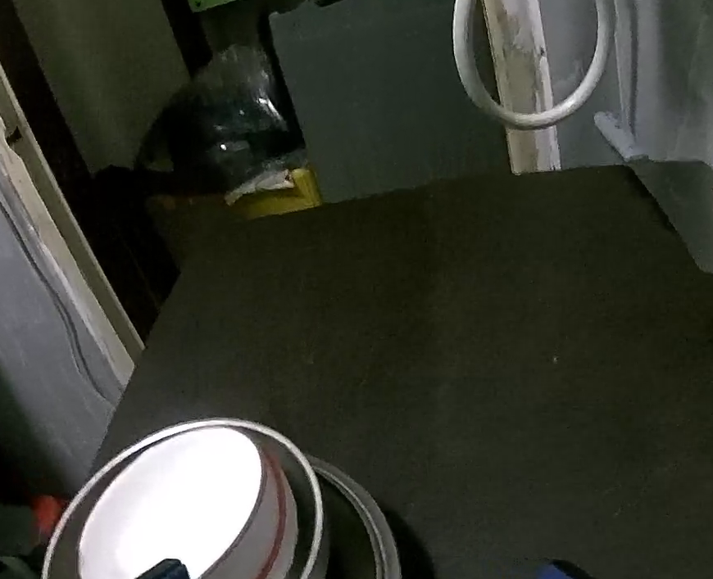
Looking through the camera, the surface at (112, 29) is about 165 centimeters away.
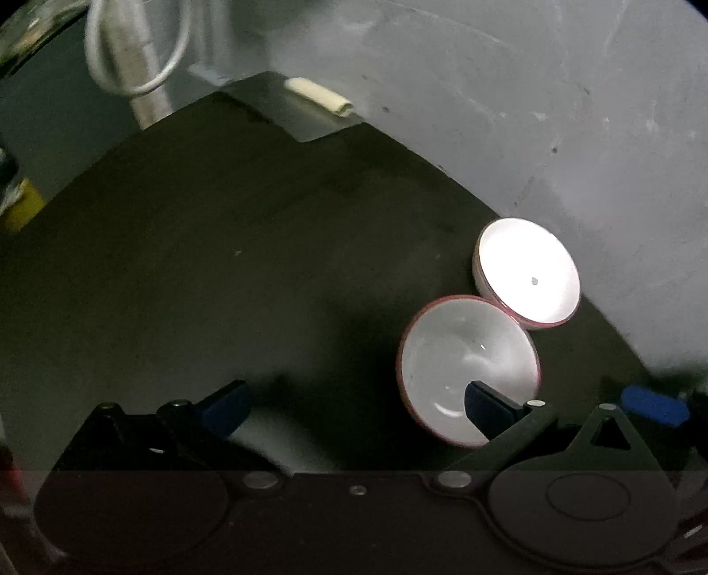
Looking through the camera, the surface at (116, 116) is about 64 centimeters away.
